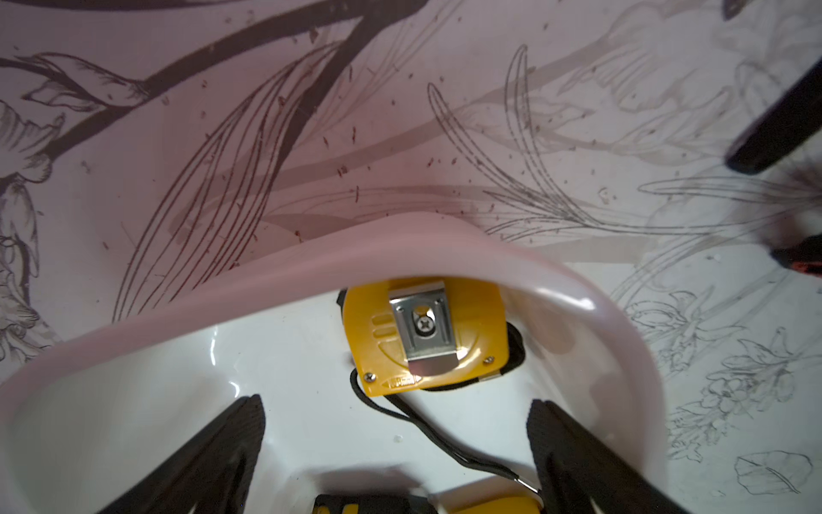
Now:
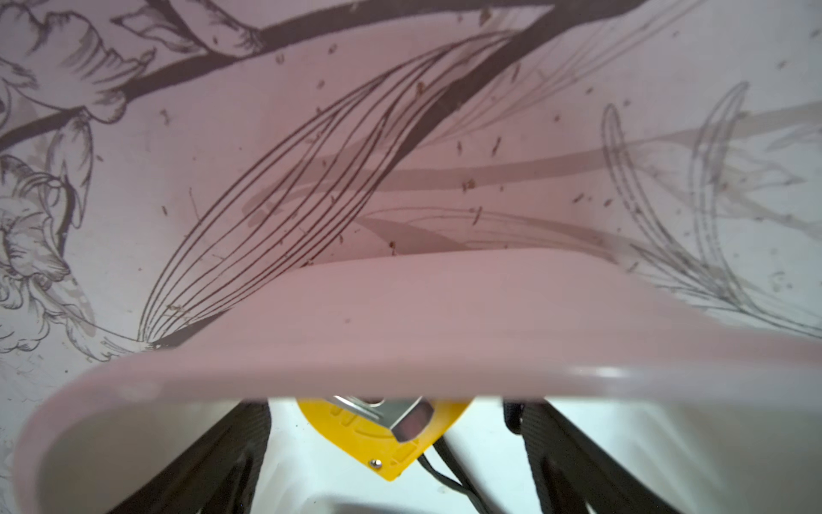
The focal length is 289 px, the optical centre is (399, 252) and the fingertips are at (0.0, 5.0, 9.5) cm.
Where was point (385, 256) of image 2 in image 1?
[295, 244]
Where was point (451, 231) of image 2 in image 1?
[340, 211]
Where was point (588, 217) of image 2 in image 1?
[443, 176]
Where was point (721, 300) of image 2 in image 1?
[568, 221]
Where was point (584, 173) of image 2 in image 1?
[428, 141]
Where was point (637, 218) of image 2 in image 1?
[481, 168]
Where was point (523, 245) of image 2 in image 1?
[401, 210]
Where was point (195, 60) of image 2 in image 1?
[97, 115]
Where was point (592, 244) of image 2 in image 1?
[454, 197]
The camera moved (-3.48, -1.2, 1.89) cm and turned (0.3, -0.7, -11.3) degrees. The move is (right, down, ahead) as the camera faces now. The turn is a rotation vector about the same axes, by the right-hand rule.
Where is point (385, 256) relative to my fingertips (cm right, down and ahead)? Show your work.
Same point in image 1: (295, 244)
Lens distortion: small
Without the rotation = (295, 244) rotated by (-0.3, 0.7, 11.3) degrees = (302, 226)
Parallax in x = 302 - 385 = -83 px
Pixels from centre = 302 - 399 = -97 px
Depth = (focal length × move right - pixels from centre × move ahead) / parallax = (289 × (-3.48) - (-97) × 1.89) / (-83) = (-1005.72 - (-183.33)) / (-83) = -822.39 / (-83) = 9.9 cm
Right of the camera = (x - centre x) × depth / focal length = (385 - 399) × 9.9 / 289 = -0.5 cm
Down from the camera = (y - centre y) × depth / focal length = (256 - 252) × 9.9 / 289 = 0.1 cm
From the fingertips = (right, down, depth) - fingertips = (-0.5, 0.1, 9.9) - (0.0, 5.0, 9.5) = (-0.5, -4.9, 0.4) cm
Between the fingers? no
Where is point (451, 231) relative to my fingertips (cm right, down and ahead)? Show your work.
Same point in image 1: (340, 211)
Lens distortion: small
Without the rotation = (340, 211) rotated by (-0.3, 0.7, 11.3) degrees = (353, 202)
Parallax in x = 353 - 451 = -98 px
Pixels from centre = 353 - 399 = -46 px
Depth = (focal length × move right - pixels from centre × move ahead) / parallax = (289 × (-3.48) - (-46) × 1.89) / (-98) = (-1005.72 - (-86.94)) / (-98) = -918.78 / (-98) = 9.4 cm
Right of the camera = (x - centre x) × depth / focal length = (451 - 399) × 9.4 / 289 = 1.7 cm
Down from the camera = (y - centre y) × depth / focal length = (231 - 252) × 9.4 / 289 = -0.7 cm
From the fingertips = (right, down, depth) - fingertips = (1.7, -0.7, 9.4) - (0.0, 5.0, 9.5) = (1.7, -5.7, -0.1) cm
Between the fingers? no
